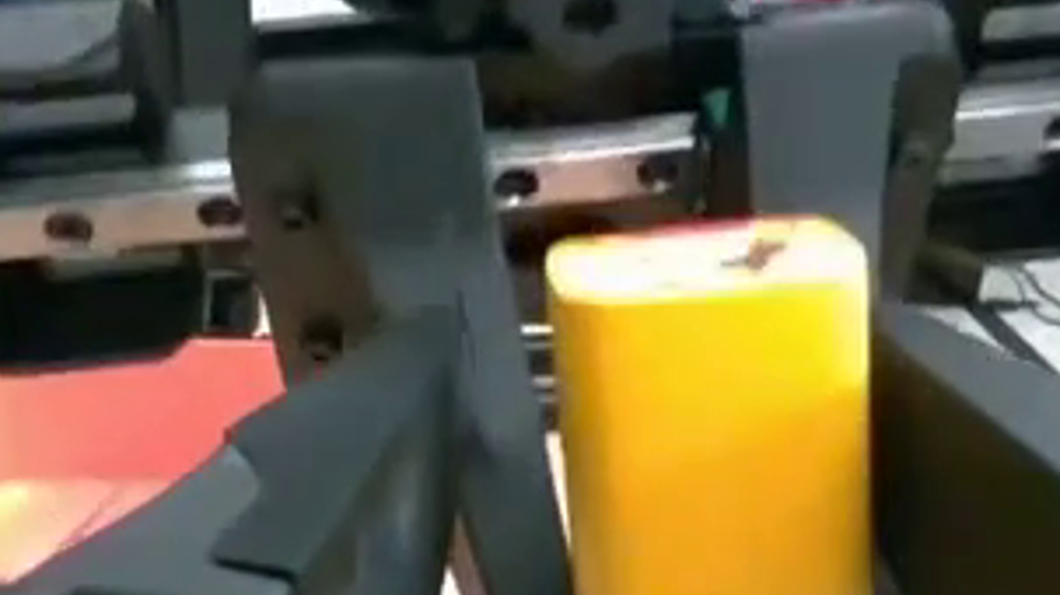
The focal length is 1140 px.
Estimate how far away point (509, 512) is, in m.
0.11
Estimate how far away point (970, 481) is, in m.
0.08
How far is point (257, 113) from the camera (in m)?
0.13
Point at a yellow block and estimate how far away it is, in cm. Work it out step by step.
Position in the image: (715, 327)
Edges: (570, 512), (867, 497)
Size in the image = sqrt((867 - 570)^2 + (512 - 497)^2) = 297 px
Actual size ≈ 2.4 cm
Depth = focal length * actual size / size in the image = 1140 * 2.4 / 297 = 9.2 cm
